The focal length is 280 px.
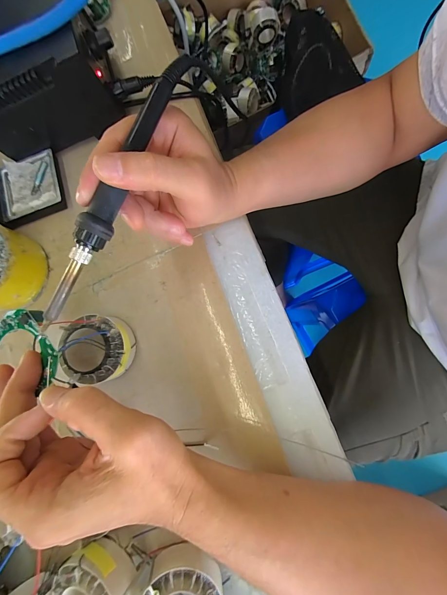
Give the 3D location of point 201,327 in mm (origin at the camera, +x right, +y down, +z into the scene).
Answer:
(-22, 30, 279)

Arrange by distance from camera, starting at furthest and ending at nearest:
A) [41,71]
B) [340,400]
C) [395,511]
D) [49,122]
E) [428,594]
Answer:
[340,400]
[49,122]
[41,71]
[395,511]
[428,594]

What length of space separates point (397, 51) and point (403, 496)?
2.190m

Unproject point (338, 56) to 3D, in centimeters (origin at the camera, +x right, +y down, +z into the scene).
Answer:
(20.8, -43.8, 50.4)

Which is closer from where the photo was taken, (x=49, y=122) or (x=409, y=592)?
(x=409, y=592)

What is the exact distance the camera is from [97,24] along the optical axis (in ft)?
1.150

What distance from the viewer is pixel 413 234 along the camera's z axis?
385 millimetres

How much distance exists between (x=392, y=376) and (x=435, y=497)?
77.3cm

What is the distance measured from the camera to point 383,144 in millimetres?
297

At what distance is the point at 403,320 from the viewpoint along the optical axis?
1.308 feet

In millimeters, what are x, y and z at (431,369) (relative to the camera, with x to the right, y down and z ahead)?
(285, 99, 382)

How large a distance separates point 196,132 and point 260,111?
55.1cm

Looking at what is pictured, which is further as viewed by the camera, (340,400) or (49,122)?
(340,400)

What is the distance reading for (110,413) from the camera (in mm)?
151

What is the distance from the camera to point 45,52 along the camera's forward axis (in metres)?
0.246

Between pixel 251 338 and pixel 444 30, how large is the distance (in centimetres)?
30.4

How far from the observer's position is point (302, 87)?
1.724 ft

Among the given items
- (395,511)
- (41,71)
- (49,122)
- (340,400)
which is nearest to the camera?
(395,511)

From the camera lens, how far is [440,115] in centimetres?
25.5

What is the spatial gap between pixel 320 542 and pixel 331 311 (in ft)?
1.389

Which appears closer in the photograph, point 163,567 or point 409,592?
point 409,592

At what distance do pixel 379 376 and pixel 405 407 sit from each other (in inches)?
1.95

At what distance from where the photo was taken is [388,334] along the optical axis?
404mm
